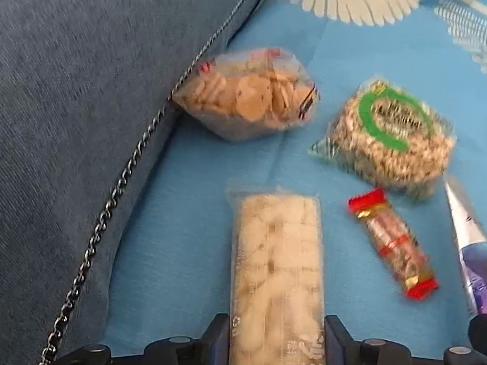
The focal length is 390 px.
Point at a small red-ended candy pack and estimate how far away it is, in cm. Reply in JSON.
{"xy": [394, 246], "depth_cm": 21.6}
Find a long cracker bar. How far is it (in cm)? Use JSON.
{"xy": [275, 294], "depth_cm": 15.1}
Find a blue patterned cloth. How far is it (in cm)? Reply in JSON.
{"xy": [197, 204], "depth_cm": 21.8}
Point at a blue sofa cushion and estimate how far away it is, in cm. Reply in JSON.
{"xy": [28, 63], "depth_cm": 8.1}
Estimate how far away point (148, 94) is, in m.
0.161
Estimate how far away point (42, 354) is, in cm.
11.9
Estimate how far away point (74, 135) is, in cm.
11.0
